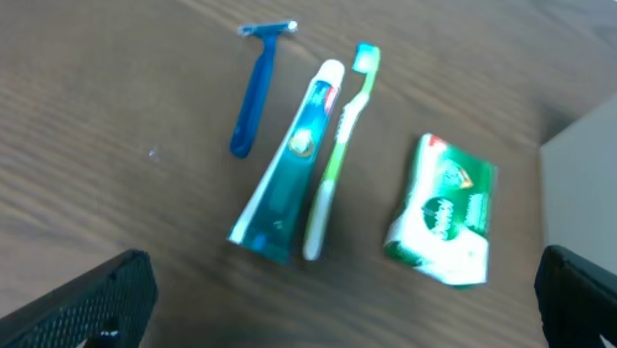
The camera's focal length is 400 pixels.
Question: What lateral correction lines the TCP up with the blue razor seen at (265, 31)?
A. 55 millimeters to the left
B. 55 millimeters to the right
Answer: A. 55 millimeters to the left

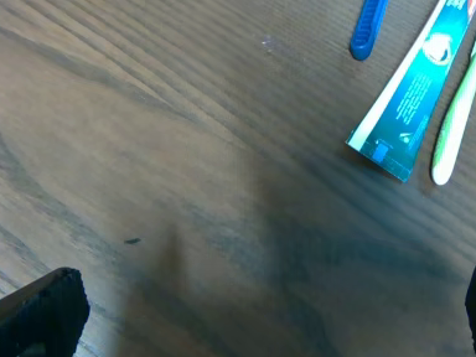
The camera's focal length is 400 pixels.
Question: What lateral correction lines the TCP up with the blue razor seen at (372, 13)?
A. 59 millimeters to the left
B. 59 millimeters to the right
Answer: B. 59 millimeters to the right

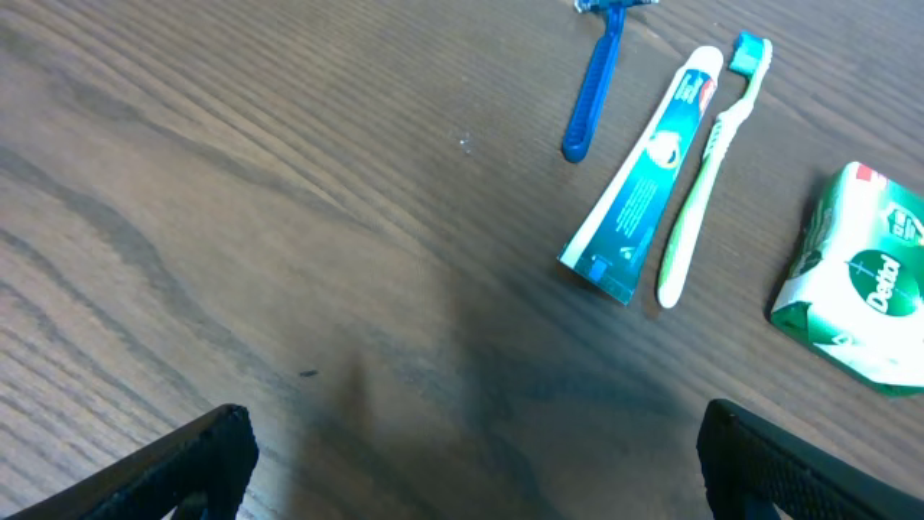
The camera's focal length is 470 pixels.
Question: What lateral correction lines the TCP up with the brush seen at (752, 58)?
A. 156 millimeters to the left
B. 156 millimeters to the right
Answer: B. 156 millimeters to the right

